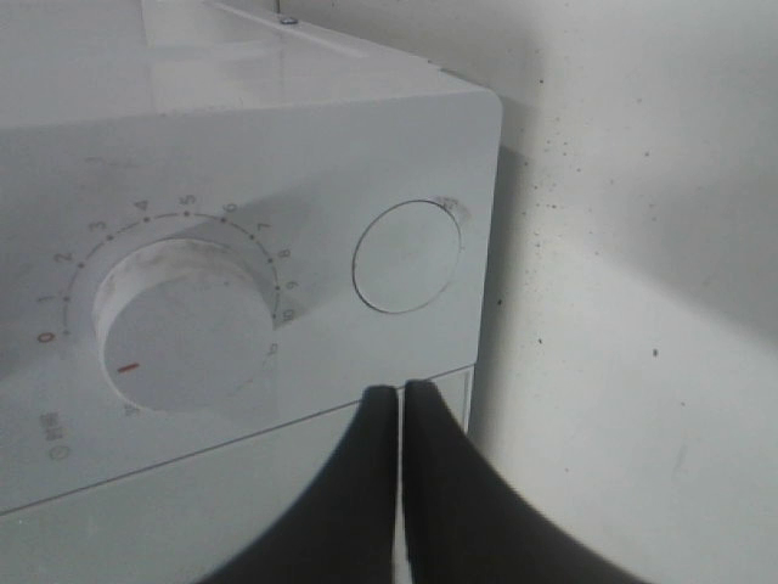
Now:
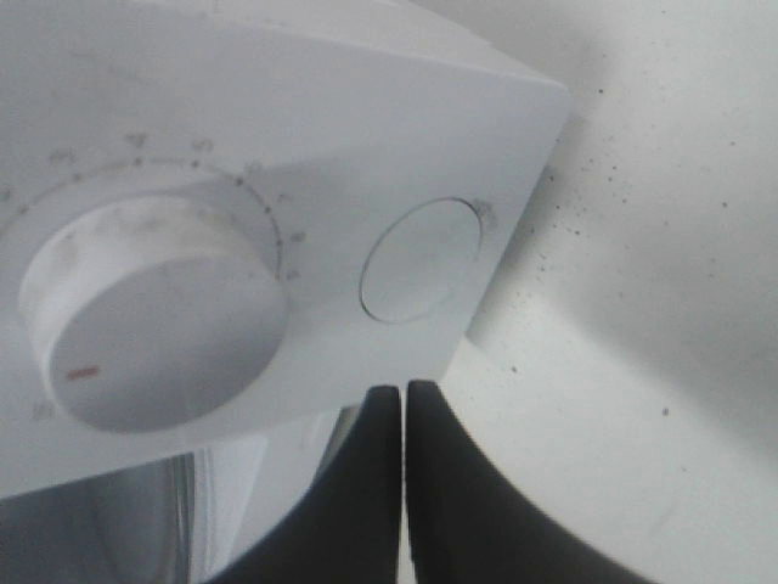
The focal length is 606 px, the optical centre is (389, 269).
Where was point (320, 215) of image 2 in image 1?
[295, 233]
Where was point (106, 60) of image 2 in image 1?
[108, 158]
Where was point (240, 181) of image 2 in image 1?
[223, 220]
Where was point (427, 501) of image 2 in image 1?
on the gripper
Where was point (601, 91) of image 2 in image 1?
[541, 82]
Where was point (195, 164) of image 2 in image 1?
[186, 214]
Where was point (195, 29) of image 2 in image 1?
[160, 125]
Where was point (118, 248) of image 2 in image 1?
[138, 276]
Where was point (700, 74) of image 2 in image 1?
[605, 46]
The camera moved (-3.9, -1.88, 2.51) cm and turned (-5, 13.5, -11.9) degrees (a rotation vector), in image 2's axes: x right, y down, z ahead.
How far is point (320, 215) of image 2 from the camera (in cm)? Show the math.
Match in image 1: (295, 233)
Lens distortion: small
With the camera's turn undone = (295, 233) rotated by (5, -13.5, 11.9) degrees = (156, 140)
Disparity in x = 156 - 320 = -164 px
Pixels from centre = 156 - 389 = -233 px
Depth = (focal length * move right - pixels from centre * move ahead) / disparity = (606 * (-3.9) - (-233) * 2.51) / (-164) = (-2363.4 - (-584.83)) / (-164) = -1778.57 / (-164) = 10.8 cm
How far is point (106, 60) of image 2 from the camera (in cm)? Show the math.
Match in image 1: (108, 158)
Lens distortion: small
With the camera's turn undone = (108, 158) rotated by (5, -13.5, 11.9) degrees = (-58, -2)
Disparity in x = -58 - 106 = -164 px
Pixels from centre = -58 - 389 = -447 px
Depth = (focal length * move right - pixels from centre * move ahead) / disparity = (606 * (-3.9) - (-447) * 2.51) / (-164) = (-2363.4 - (-1121.97)) / (-164) = -1241.43 / (-164) = 7.6 cm
